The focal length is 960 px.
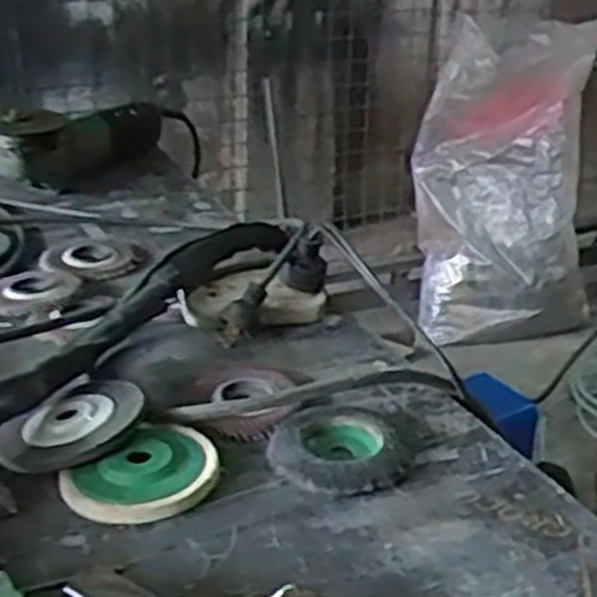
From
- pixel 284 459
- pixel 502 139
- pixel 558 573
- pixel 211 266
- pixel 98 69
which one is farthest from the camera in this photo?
pixel 98 69

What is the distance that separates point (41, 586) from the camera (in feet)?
1.679

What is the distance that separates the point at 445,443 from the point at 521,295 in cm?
180.9

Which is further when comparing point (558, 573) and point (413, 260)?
point (413, 260)

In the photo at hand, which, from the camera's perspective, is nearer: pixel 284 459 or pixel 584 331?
pixel 284 459

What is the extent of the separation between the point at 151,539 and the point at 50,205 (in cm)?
58.7

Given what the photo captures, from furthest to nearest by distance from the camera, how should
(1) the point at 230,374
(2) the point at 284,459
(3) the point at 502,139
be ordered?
(3) the point at 502,139
(1) the point at 230,374
(2) the point at 284,459

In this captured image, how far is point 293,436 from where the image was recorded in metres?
0.627

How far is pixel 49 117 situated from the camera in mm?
1021

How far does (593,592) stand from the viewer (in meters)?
0.507

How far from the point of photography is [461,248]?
239.9 centimetres

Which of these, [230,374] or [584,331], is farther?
[584,331]

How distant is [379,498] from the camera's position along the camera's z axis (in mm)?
584

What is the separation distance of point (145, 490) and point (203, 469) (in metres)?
0.038

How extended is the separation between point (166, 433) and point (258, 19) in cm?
228.5

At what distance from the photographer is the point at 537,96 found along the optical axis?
7.471ft

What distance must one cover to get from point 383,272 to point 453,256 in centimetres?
20.0

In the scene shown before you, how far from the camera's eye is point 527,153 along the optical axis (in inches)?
90.95

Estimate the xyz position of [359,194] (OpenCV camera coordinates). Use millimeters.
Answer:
(167, -283, 2621)

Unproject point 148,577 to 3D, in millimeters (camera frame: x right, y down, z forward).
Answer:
(-82, 153, 520)

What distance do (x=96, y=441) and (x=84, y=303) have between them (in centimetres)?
24.7

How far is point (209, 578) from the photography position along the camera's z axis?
524 millimetres

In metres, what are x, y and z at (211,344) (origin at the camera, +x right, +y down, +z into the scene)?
(-0.069, 0.037, 0.767)
